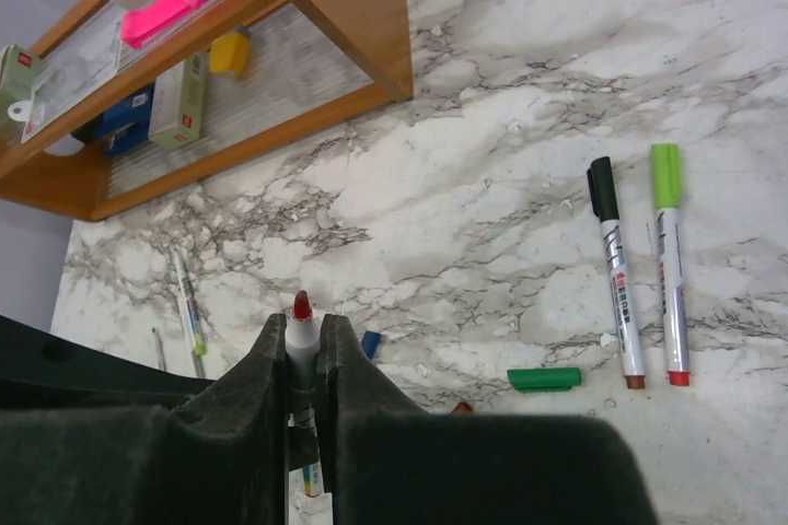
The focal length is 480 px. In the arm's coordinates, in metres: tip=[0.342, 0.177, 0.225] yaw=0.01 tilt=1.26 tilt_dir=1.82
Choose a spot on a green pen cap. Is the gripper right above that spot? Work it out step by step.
Green pen cap: at (532, 380)
Spot straight below the gripper: (510, 369)
Error right in the picture ≈ 0.015 m
Error up in the picture ≈ -0.008 m
Picture right, in the arm's axes = (cos(yaw), sin(yaw)) = (cos(0.01), sin(0.01)) = (1.000, 0.010)
Picture up, in the arm's axes = (-sin(yaw), cos(yaw)) = (-0.010, 1.000)
Move = error right × picture right + error up × picture up = 0.015 × (1.000, 0.010) + (-0.008) × (-0.010, 1.000) = (0.015, -0.008) m
New position = tip + move = (0.342, 0.177) + (0.015, -0.008) = (0.357, 0.169) m
Length of the move = √(0.015² + (-0.008)²) = 0.017 m
Lined up (within 0.02 m)? 0.017 < 0.02, so yes
